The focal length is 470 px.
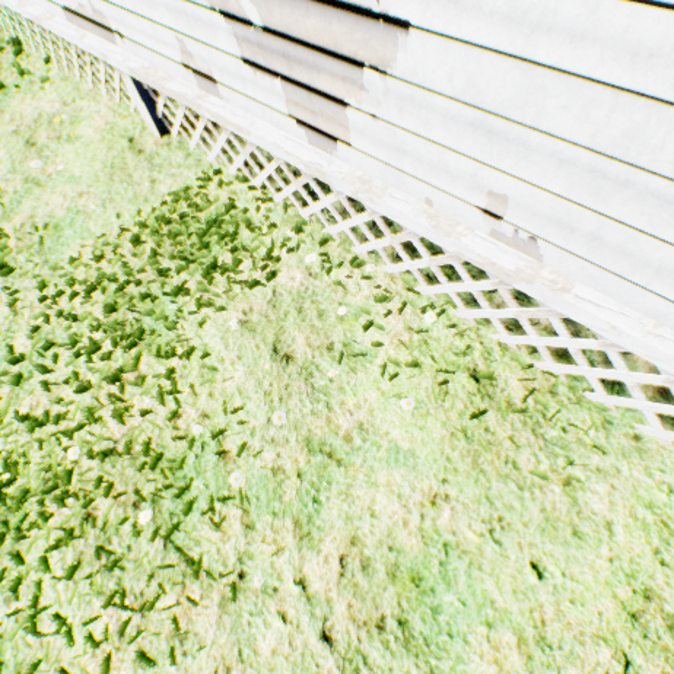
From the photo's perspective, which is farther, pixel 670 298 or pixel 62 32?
pixel 62 32

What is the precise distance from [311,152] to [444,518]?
86.6 inches

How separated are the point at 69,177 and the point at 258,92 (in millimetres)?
2725

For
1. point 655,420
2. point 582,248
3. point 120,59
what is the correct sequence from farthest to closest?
1. point 120,59
2. point 655,420
3. point 582,248

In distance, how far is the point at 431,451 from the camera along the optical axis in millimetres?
2761

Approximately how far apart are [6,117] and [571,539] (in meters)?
6.68

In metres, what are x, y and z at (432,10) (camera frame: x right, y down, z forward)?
(0.33, -1.15, 1.62)

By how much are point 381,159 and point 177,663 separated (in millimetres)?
2771

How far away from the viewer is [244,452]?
289 cm

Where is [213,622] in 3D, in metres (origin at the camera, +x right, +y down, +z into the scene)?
(-0.66, 1.50, 2.49)

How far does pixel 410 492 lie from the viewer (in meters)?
2.67

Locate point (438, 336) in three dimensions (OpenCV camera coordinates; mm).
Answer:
(656, -10, 3103)

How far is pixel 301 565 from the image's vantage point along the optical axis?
2.59 m

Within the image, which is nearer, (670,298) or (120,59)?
(670,298)

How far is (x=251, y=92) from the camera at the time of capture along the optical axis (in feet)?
9.13

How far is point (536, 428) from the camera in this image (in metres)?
2.76

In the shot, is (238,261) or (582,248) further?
(238,261)

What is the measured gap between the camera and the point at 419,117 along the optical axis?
2.01 meters

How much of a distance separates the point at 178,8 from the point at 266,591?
3.38 metres

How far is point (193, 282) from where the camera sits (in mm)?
3523

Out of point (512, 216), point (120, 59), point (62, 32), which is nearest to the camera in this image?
point (512, 216)

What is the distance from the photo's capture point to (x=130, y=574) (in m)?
2.60

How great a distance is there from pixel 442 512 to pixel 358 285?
1558 mm
